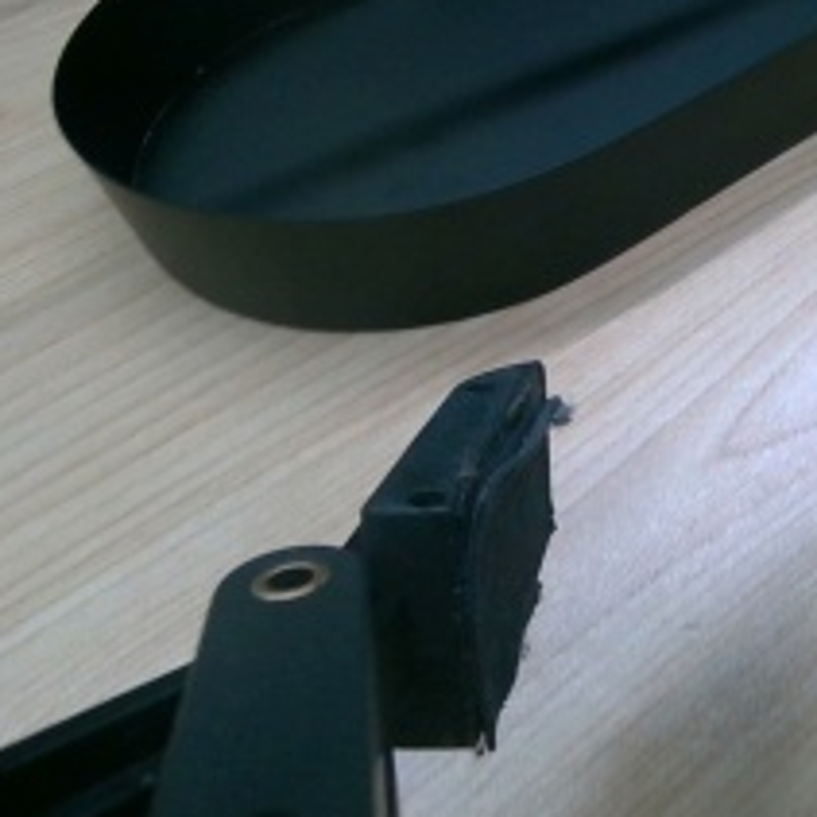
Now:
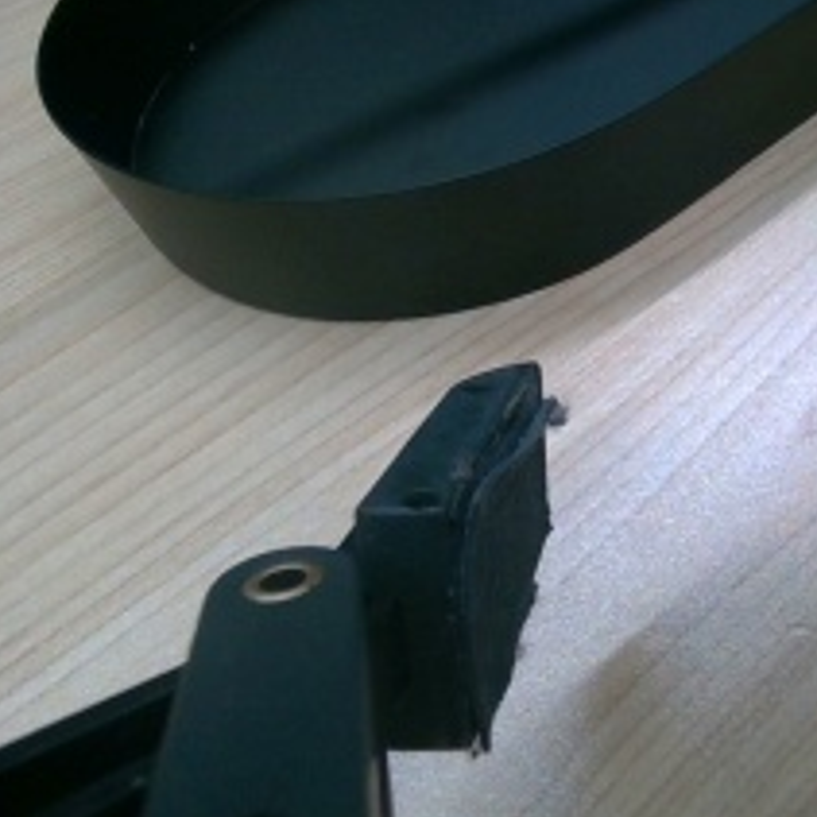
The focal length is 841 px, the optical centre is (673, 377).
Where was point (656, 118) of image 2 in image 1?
[606, 162]
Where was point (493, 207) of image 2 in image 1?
[452, 235]
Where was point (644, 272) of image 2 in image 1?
[591, 301]
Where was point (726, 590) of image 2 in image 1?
[631, 591]
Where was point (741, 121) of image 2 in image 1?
[690, 169]
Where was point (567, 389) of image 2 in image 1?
hidden
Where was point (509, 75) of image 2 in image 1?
[488, 113]
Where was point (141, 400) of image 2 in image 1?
[123, 392]
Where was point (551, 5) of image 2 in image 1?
[534, 50]
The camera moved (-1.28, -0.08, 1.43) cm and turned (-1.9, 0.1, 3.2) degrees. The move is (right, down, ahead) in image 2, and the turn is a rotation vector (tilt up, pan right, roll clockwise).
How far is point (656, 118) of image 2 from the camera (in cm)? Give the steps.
In image 1: (606, 162)
Lens distortion: small
Corrected for the turn = (606, 162) rotated by (1.9, -0.1, -3.2) degrees = (591, 136)
Parallax in x = 591 − 656 = -65 px
Pixels from centre = 591 − 673 = -82 px
Depth = (focal length × move right − pixels from centre × move ahead) / parallax = (841 × (-1.28) − (-82) × 1.43) / (-65) = (-1076.48 − (-117.26)) / (-65) = -959.22 / (-65) = 14.8 cm
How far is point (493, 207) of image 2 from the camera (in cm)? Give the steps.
In image 1: (452, 235)
Lens distortion: small
Corrected for the turn = (452, 235) rotated by (1.9, -0.1, -3.2) degrees = (441, 219)
Parallax in x = 441 − 493 = -52 px
Pixels from centre = 441 − 673 = -232 px
Depth = (focal length × move right − pixels from centre × move ahead) / parallax = (841 × (-1.28) − (-232) × 1.43) / (-52) = (-1076.48 − (-331.76)) / (-52) = -744.72 / (-52) = 14.3 cm
